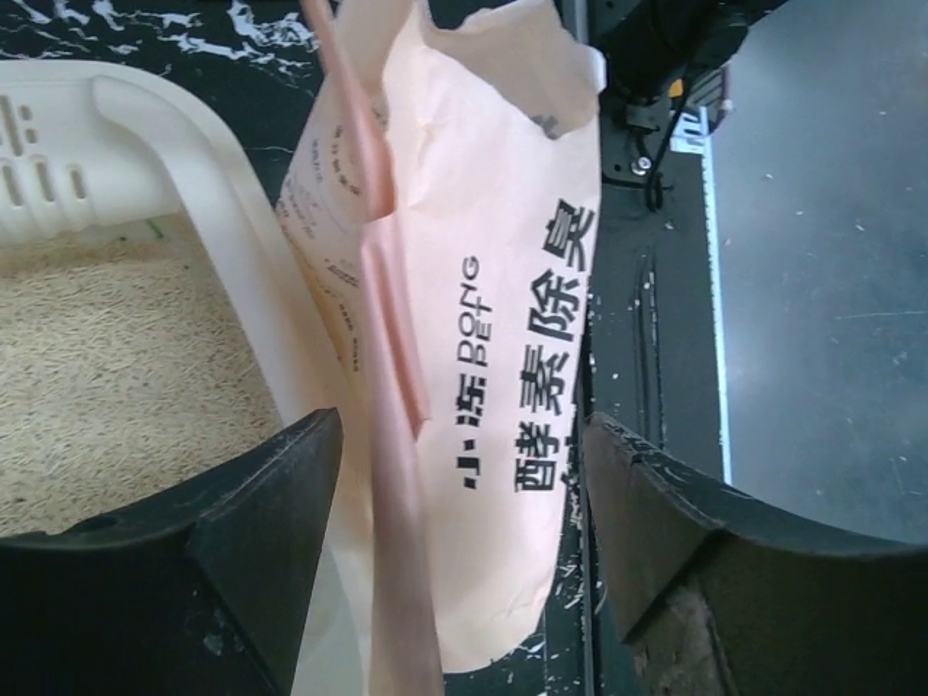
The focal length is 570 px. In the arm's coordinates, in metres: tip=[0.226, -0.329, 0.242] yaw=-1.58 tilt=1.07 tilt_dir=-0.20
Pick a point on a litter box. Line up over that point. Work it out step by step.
Litter box: at (163, 326)
Where the gripper would land: (453, 427)
Offset right in the image ≈ -0.108 m
Offset up in the image ≈ 0.062 m
Image right, in the arm's axes = (cos(yaw), sin(yaw)) = (cos(-1.58), sin(-1.58)) = (-0.009, -1.000)
Image up, in the arm's axes = (-sin(yaw), cos(yaw)) = (1.000, -0.009)
Move = offset right · image right + offset up · image up = -0.108 · (-0.009, -1.000) + 0.062 · (1.000, -0.009) = (0.063, 0.107) m
Goal = tip + move = (0.226, -0.329) + (0.063, 0.107) = (0.289, -0.222) m
Length of the move = √(0.063² + 0.107²) = 0.124 m
Lined up already (within 0.02 m)? 0.124 ≥ 0.02, so no
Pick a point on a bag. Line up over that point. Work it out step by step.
Bag: at (485, 105)
Where the gripper would land: (453, 427)
Offset right in the image ≈ 0.004 m
Offset up in the image ≈ 0.091 m
Image right, in the arm's axes = (cos(yaw), sin(yaw)) = (cos(-1.58), sin(-1.58)) = (-0.009, -1.000)
Image up, in the arm's axes = (-sin(yaw), cos(yaw)) = (1.000, -0.009)
Move = offset right · image right + offset up · image up = 0.004 · (-0.009, -1.000) + 0.091 · (1.000, -0.009) = (0.091, -0.005) m
Goal = tip + move = (0.226, -0.329) + (0.091, -0.005) = (0.317, -0.334) m
Length of the move = √(0.091² + (-0.005)²) = 0.091 m
Lined up already (within 0.02 m)? 0.091 ≥ 0.02, so no
